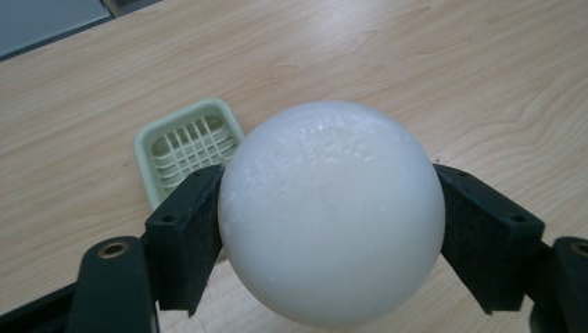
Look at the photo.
Q1. How far off is the ball near 332,211 from whoever took this picture? Answer in inches. Round it.
A1. Roughly 3 inches.

Q2. The basket near 189,147 — depth? Answer in inches. Round it.
A2. Around 10 inches.

Q3. From the camera, how far is the spot at 298,299? Answer in inches. Round it.
A3. The depth is 3 inches.

Q4. Looking at this photo, is the spot at 551,285 or the spot at 278,15 farther from where the picture was taken?
A4. The spot at 278,15 is the more distant one.

Q5. Is the spot at 244,50 located more distant from the camera compared to the spot at 67,231? Write 1 for yes and 0 for no.
A5. 1

Q6. how far away is the ball near 332,211 from the spot at 298,299
Answer in inches. Round it.
A6. Straight line: 1 inch.

Q7. Need depth of the spot at 196,142 from the camera. Answer in inches. Round it.
A7. Around 10 inches.

Q8. Let me check the distance from the spot at 244,50 to the spot at 196,142. Answer in inches. Round it.
A8. ~5 inches

